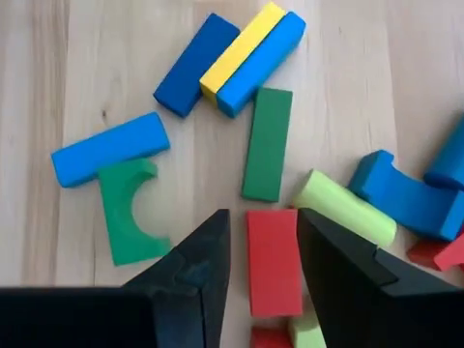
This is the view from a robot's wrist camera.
If you walked around to the far side and faced the camera, would the green block at x=274, y=100 be on your right or left relative to the blue block at x=136, y=139?
(1) left
(2) right
(1) left
If a horizontal line swept down the image from its top edge, which would it touch first, the red block at x=275, y=291 or the green block at x=274, y=100?
(1) the red block
(2) the green block
(2) the green block
In the image, which direction should the blue block at x=136, y=139 be nudged to increase its distance from the red block at x=275, y=291, left or right?
(1) left
(2) right
(1) left
